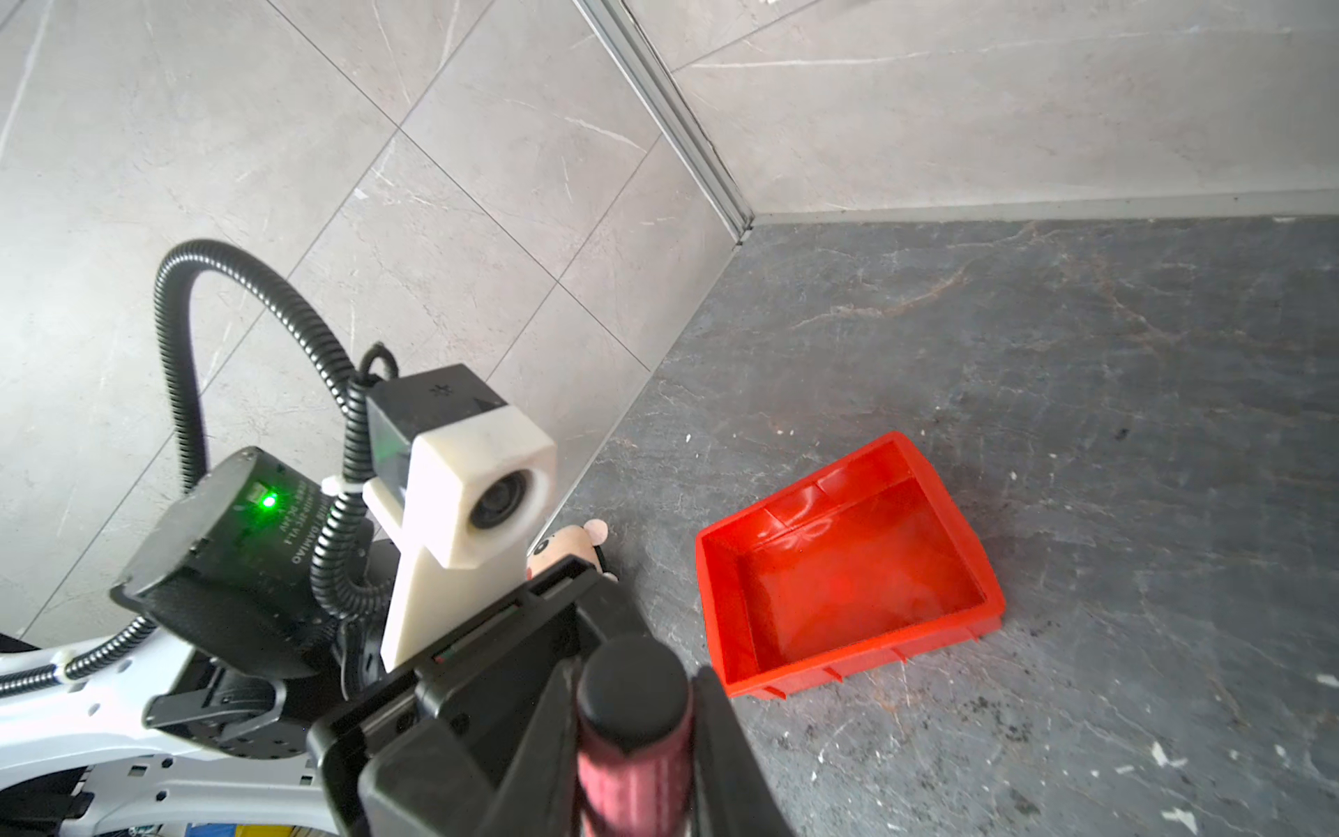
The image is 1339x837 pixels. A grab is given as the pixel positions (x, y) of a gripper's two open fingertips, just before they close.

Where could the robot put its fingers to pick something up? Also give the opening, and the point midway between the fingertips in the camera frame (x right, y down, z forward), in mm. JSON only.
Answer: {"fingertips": [[850, 640], [867, 688]], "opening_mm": 29, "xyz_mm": [149, 156, 319]}

